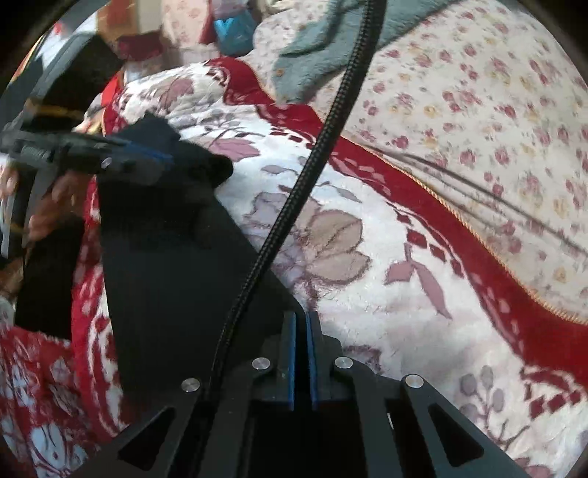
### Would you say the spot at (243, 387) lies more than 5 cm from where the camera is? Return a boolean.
True

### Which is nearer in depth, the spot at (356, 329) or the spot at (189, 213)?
The spot at (356, 329)

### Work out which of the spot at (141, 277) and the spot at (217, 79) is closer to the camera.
The spot at (141, 277)

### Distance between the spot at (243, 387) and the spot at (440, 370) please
14.6 cm

